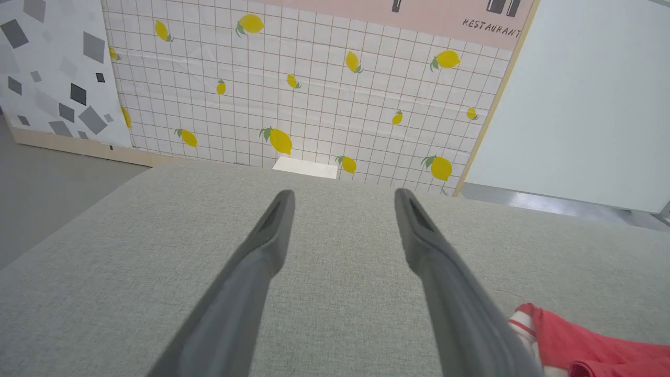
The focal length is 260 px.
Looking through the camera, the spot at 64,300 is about 197 millimetres away.
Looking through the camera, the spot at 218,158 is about 978 millimetres away.
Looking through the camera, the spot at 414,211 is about 98 millimetres away.
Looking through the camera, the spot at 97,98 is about 889 millimetres away.
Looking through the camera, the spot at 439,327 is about 67 millimetres away.
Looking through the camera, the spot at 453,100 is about 823 millimetres away.
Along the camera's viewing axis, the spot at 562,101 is 958 millimetres out.
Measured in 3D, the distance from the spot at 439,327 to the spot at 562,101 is 1284 millimetres.
